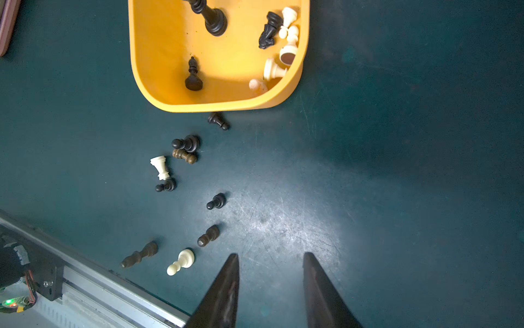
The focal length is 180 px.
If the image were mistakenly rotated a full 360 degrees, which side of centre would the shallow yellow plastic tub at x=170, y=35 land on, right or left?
left
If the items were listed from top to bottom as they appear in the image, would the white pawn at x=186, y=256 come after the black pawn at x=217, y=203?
yes
